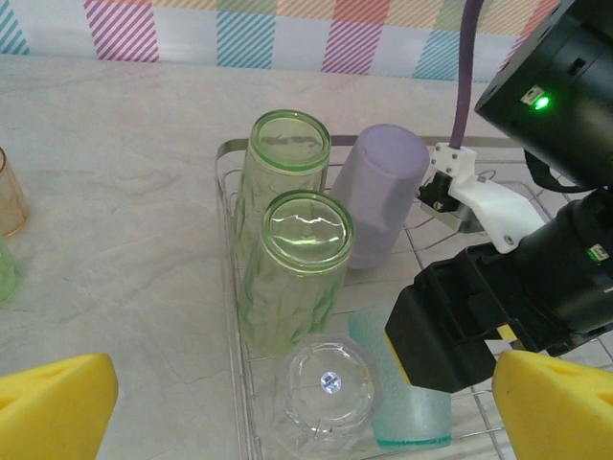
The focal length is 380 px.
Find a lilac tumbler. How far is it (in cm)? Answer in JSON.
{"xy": [381, 174], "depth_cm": 28.3}
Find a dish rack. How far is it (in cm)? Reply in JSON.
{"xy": [480, 436], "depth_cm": 33.4}
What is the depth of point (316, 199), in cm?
24.6
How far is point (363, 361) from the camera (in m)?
0.244
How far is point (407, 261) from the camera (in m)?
0.432
